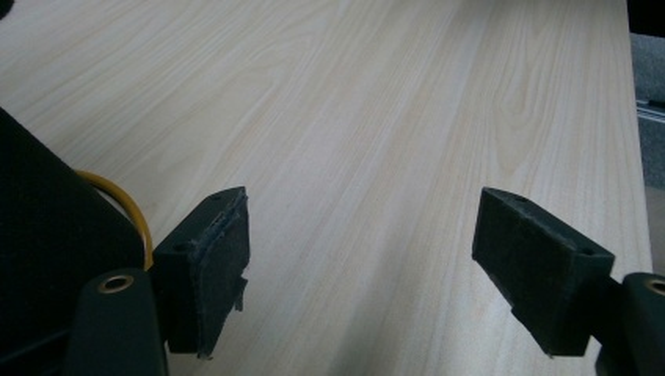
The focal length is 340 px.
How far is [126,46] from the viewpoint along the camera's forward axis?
0.892 feet

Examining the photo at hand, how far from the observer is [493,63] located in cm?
25.0

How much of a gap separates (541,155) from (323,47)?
0.171 metres

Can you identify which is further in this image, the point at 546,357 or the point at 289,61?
the point at 289,61

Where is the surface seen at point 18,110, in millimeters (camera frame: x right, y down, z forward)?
(-213, -53, 229)

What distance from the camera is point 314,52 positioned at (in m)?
0.261

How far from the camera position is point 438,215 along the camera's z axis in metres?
0.176

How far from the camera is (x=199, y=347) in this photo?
0.234 feet

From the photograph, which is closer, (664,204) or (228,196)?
(228,196)

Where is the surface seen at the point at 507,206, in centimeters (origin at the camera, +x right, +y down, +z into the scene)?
(4.6, 0.5, 8.9)

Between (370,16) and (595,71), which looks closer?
(595,71)

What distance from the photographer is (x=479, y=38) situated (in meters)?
0.269

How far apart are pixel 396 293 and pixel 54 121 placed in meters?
0.241

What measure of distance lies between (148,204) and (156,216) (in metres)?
0.010

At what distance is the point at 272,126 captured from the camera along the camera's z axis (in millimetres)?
216

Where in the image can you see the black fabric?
[47, 235]

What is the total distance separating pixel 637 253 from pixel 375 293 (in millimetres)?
128

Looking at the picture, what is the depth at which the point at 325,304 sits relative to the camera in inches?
5.93
